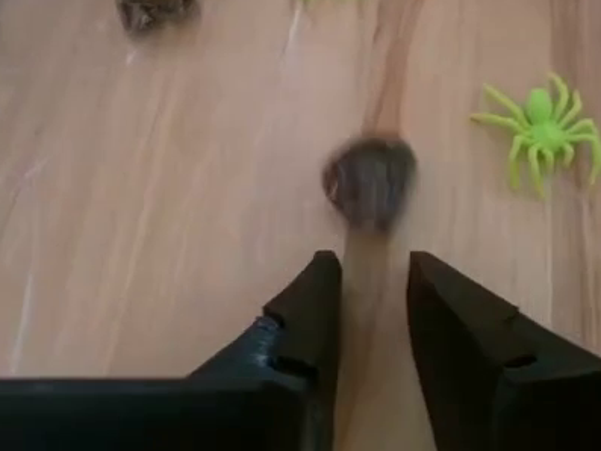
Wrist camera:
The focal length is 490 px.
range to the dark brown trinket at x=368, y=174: 0.11 meters.
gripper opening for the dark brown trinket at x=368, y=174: 0.02 meters.
